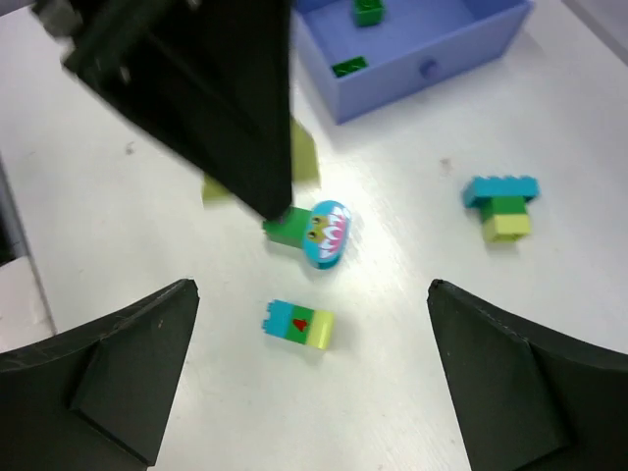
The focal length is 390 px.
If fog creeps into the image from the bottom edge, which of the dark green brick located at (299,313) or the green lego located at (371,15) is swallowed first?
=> The dark green brick.
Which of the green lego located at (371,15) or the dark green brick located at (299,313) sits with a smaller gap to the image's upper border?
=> The green lego.
